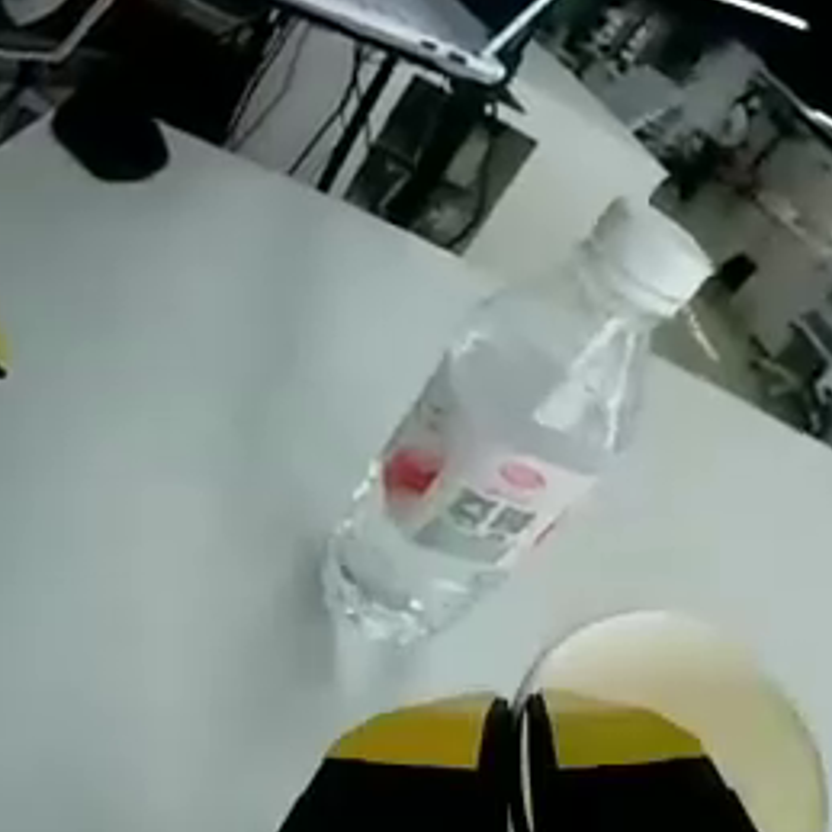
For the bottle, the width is 0.054 meters.
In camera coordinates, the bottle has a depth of 0.181 meters.
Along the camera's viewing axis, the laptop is 0.539 meters out.
